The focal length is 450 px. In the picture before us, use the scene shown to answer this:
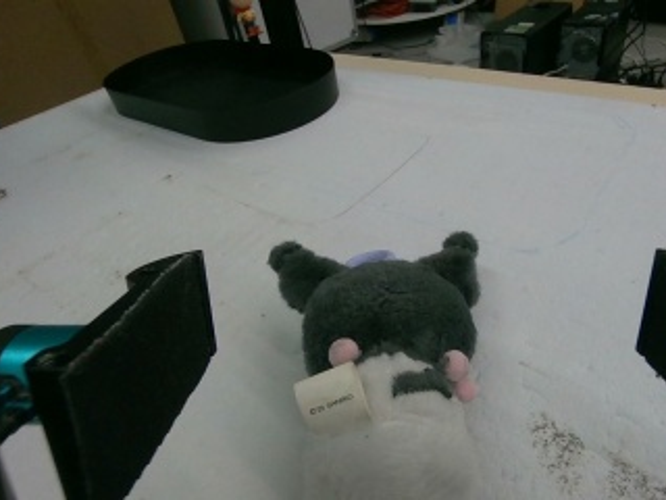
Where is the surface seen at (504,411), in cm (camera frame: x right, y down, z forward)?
(6.5, 6.1, 16.4)

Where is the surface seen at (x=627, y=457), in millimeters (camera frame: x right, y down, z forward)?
(99, 70, 142)

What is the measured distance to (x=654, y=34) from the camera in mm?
2038

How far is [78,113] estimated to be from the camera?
543 mm

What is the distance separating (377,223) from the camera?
268mm

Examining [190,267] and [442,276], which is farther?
[442,276]

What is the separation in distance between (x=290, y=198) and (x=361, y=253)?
8.2cm

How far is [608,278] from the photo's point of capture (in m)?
0.20

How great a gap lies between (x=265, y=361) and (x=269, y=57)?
1.336 ft

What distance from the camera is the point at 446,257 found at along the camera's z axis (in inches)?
7.32

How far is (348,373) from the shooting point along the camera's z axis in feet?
0.40

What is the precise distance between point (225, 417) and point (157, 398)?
0.12 metres

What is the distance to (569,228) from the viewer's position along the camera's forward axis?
23.2 centimetres

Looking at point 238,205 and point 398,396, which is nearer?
point 398,396

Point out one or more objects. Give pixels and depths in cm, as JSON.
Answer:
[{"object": "black tray", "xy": [221, 88], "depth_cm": 51.5}, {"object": "white table", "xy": [560, 188], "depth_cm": 26.0}, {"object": "dark grey plush toy", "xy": [390, 313], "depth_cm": 14.8}]

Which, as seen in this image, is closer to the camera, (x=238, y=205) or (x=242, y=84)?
(x=238, y=205)

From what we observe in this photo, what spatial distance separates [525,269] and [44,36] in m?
1.84

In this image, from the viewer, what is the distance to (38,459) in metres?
0.20
